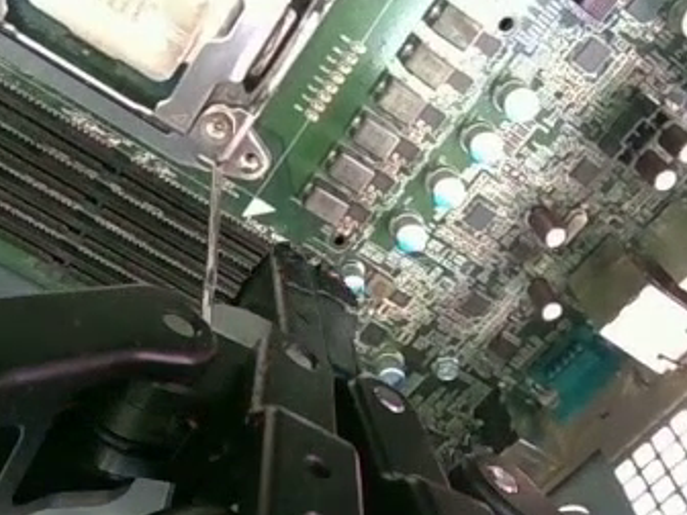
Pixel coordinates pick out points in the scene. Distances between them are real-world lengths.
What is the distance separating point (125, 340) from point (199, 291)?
12.5 cm

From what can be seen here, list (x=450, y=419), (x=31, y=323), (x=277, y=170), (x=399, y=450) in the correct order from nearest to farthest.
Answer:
(x=31, y=323) < (x=399, y=450) < (x=277, y=170) < (x=450, y=419)

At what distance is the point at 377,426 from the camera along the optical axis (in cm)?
11.5

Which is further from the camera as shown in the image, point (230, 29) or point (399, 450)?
point (230, 29)

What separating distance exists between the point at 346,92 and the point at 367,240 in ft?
0.13

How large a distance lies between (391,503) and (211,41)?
0.411 feet

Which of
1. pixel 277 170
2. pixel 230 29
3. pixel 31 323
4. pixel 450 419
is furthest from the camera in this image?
pixel 450 419

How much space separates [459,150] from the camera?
8.36 inches

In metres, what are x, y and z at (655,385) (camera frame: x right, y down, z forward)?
(0.080, 0.033, 0.218)

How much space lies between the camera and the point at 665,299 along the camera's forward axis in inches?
7.98

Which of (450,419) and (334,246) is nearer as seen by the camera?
(334,246)

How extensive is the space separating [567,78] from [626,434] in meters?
0.09

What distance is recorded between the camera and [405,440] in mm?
115

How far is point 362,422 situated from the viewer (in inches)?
4.57

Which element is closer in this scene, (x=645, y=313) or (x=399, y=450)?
(x=399, y=450)

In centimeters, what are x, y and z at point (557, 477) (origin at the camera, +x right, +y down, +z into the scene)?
(5.8, 6.0, 22.6)

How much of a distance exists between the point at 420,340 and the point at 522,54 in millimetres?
81

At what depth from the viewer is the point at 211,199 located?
8.29 inches

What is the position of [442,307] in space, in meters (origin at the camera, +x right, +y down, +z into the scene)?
(0.027, 0.014, 0.232)

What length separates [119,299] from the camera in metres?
0.10

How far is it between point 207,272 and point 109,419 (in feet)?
0.38

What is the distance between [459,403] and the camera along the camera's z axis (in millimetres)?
248

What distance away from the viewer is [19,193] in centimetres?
20.6
